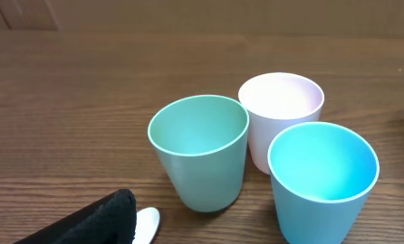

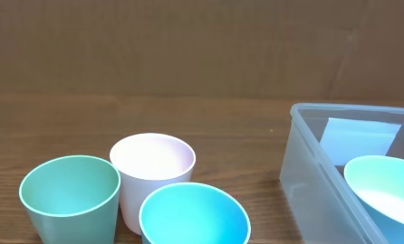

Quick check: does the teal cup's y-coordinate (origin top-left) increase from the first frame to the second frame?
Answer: yes
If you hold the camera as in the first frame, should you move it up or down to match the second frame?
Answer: up
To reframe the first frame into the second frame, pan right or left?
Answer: right
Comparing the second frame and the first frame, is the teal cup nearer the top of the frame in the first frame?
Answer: yes
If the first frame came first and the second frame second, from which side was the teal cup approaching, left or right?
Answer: right
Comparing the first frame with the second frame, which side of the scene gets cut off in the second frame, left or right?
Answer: left
